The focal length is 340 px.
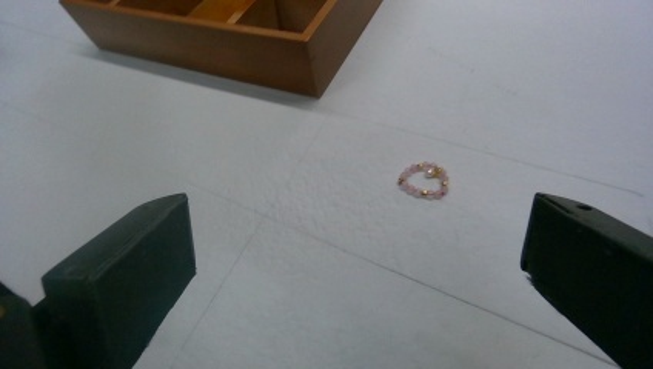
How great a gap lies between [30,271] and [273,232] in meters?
0.162

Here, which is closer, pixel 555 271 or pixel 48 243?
pixel 555 271

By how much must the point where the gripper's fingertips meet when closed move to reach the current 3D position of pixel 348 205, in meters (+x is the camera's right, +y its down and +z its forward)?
(0.005, 0.006, 0.090)

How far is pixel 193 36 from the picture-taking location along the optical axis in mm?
255

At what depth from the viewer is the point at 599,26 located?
9.79 inches

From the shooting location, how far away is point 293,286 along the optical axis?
0.182m

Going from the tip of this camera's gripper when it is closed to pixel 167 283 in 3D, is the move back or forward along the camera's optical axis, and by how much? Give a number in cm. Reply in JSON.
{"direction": "back", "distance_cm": 3.7}

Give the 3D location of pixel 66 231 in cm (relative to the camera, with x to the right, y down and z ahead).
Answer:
(-17.7, 3.2, 22.7)

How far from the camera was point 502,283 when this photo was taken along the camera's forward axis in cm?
16.6

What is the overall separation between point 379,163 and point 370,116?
1.64 inches

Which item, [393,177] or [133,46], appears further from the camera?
[133,46]

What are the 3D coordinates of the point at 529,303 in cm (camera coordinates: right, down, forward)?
(9.8, 5.8, 16.0)

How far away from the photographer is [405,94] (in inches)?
9.53

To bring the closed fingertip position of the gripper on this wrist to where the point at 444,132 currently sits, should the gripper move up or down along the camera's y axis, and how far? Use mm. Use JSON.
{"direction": "up", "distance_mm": 40}

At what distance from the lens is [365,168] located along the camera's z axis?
0.703ft

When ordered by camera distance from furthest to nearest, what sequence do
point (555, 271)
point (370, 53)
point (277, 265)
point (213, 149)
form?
1. point (370, 53)
2. point (213, 149)
3. point (277, 265)
4. point (555, 271)

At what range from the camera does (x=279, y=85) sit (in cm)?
25.9

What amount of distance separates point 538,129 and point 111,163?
0.300m

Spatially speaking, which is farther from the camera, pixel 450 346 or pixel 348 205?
pixel 348 205

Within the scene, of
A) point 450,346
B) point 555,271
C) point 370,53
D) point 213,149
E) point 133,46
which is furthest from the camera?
point 133,46

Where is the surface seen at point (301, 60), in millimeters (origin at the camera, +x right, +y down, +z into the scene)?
(-17, -84, 227)

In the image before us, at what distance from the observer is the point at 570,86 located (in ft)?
0.733

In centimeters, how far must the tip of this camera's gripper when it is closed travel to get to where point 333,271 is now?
8.2

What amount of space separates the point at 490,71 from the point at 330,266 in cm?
18.2

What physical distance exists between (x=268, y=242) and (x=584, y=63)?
0.812 ft

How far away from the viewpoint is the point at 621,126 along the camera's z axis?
0.202 m

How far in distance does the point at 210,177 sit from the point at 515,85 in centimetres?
22.1
